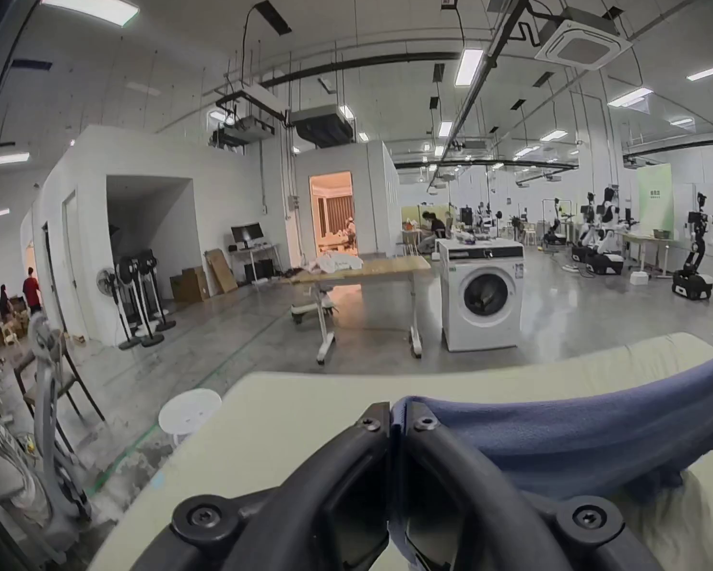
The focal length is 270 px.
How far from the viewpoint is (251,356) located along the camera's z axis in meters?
2.366

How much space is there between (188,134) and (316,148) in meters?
4.002

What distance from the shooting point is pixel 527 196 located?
6628mm

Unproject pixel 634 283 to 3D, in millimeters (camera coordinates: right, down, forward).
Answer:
(4201, -47, 2642)

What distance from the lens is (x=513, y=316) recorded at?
71.84 inches

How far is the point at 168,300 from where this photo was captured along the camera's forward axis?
5064 millimetres

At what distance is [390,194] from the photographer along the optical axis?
269.89 inches

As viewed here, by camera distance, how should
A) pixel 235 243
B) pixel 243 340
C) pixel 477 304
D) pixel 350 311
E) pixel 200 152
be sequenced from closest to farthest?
1. pixel 477 304
2. pixel 243 340
3. pixel 350 311
4. pixel 200 152
5. pixel 235 243

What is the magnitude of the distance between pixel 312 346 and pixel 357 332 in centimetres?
48.0

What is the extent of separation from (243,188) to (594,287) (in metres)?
7.204

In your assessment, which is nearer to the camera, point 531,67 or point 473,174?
point 531,67

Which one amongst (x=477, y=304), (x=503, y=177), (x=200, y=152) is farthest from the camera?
(x=503, y=177)

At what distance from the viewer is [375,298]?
3.744 m

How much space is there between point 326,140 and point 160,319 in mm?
5133

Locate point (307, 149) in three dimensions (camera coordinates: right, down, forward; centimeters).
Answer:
(-144.8, -371.9, 688.7)

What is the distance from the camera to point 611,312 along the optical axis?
207.6cm

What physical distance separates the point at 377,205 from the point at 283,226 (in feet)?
7.712

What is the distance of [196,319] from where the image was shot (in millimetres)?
3615

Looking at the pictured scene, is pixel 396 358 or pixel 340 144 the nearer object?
pixel 396 358

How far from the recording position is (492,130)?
285.05 inches

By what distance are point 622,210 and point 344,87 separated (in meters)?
8.273

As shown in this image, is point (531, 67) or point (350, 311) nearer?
point (350, 311)

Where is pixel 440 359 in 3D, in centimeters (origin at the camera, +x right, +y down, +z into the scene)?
(62.2, 56.6, 193.4)
